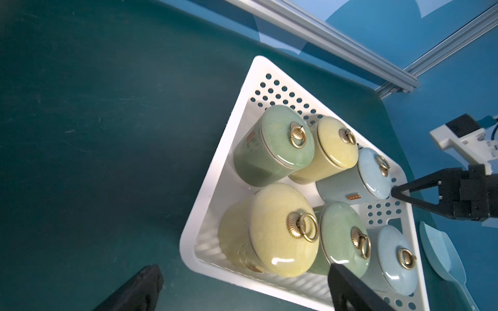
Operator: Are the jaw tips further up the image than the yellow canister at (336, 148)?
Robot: no
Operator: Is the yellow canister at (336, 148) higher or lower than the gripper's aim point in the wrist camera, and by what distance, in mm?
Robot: up by 8
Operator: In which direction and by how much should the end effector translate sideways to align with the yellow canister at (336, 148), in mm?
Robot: right by 114
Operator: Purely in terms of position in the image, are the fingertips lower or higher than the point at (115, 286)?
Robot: higher
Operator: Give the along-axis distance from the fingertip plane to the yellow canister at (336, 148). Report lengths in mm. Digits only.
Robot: 146
